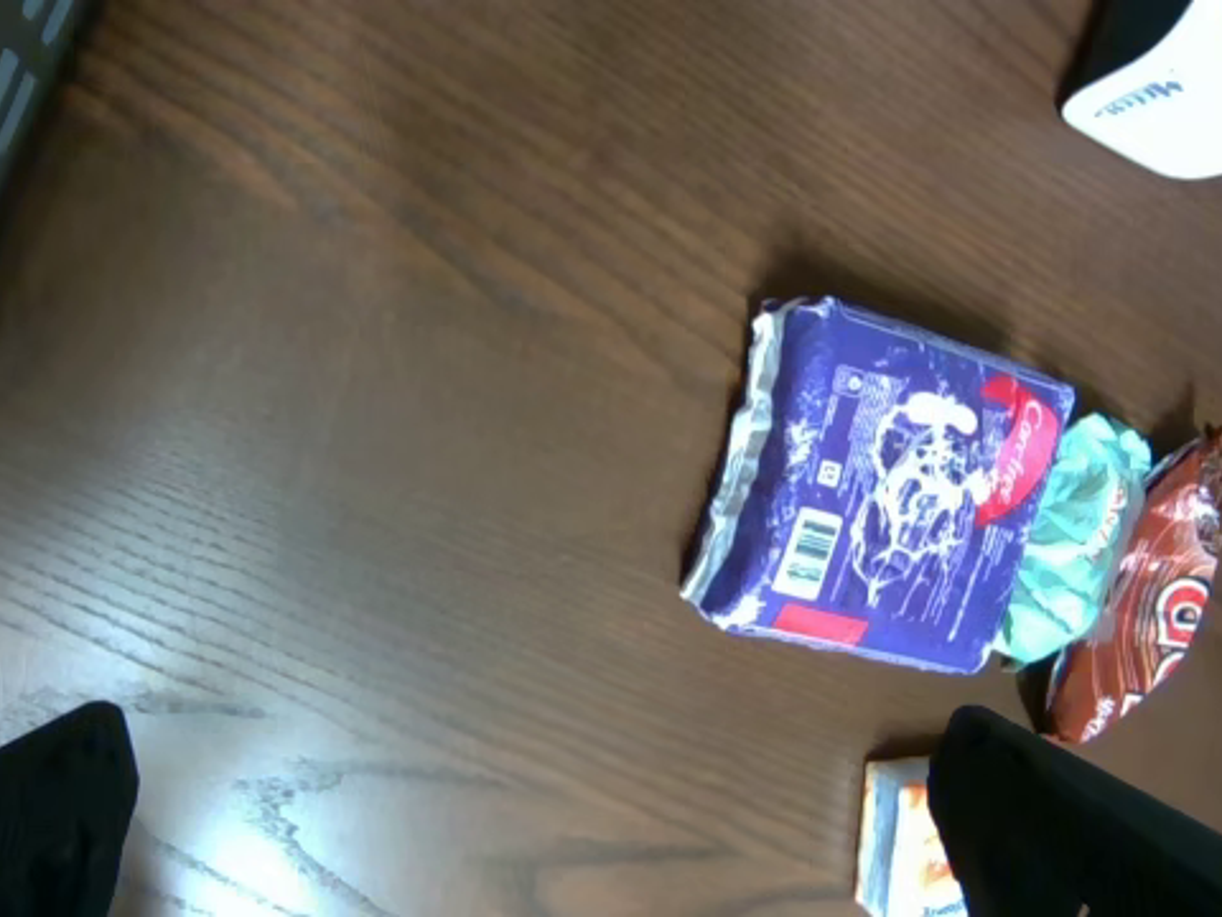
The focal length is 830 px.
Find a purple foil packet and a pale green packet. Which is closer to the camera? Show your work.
Purple foil packet: pixel (897, 429), depth ~ 30.1 cm
Pale green packet: pixel (1090, 505), depth ~ 34.9 cm
Compare the depths: 30.1 < 34.9
Answer: purple foil packet
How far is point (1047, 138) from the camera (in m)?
0.368
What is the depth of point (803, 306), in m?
0.304
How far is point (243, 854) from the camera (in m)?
0.329
